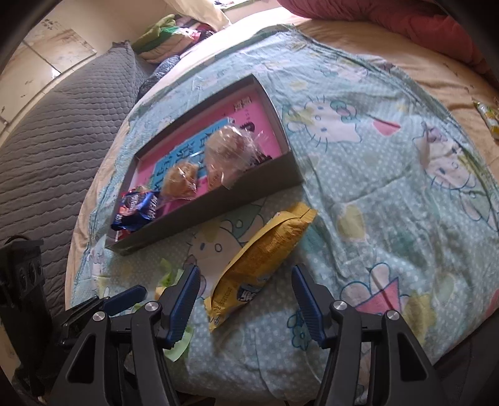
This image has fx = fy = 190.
Input: Find the true width of the yellow packet near (x=248, y=271). Reply in plain English.
Output: Maybe 0.028 m.
Input: I'd like the distance from the camera to the yellow packet near (x=248, y=271). Reply in plain English.
Output: Estimated at 0.125 m.
